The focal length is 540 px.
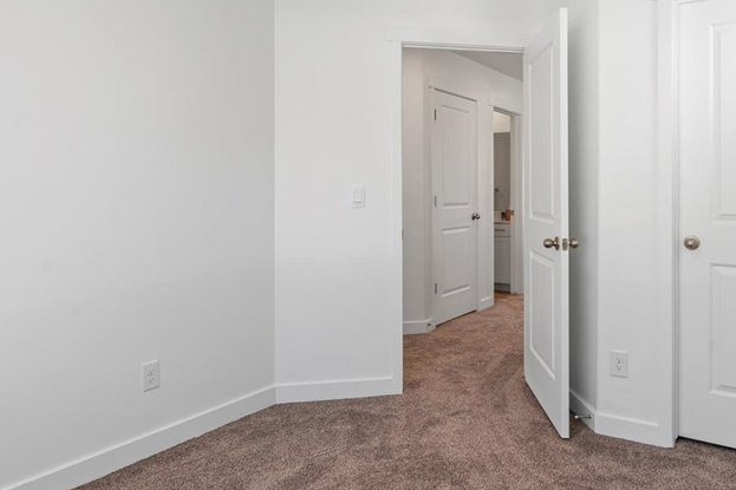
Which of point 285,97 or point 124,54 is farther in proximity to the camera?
point 285,97

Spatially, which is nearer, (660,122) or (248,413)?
(660,122)

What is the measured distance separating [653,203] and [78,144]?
2440 mm

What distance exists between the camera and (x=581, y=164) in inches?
104

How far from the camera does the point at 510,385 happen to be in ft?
10.5

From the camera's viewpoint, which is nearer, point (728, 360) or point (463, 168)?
point (728, 360)

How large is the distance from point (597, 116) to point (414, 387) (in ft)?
5.99

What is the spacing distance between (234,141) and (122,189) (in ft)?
2.06

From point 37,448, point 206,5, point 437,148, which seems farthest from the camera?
point 437,148

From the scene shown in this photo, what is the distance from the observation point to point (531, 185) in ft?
9.85

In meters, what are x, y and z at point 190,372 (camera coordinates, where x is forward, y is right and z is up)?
(2.69, -0.82, -0.60)

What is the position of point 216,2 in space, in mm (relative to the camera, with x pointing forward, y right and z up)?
(2688, -736, 1202)

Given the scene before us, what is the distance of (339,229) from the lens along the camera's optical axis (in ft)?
10.0

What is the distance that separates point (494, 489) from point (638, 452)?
0.73 m

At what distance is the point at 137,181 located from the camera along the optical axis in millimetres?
2437

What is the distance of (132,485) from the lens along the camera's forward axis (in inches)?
89.4

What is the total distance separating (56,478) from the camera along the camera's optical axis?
2227 mm

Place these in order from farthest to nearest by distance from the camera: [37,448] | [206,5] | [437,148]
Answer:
[437,148] → [206,5] → [37,448]

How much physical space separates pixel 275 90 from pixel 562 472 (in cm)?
234

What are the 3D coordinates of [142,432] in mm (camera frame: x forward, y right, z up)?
(2517, -971, -814)

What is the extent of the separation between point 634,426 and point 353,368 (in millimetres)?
1475

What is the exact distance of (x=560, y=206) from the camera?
8.04 feet

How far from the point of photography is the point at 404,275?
4.42 m
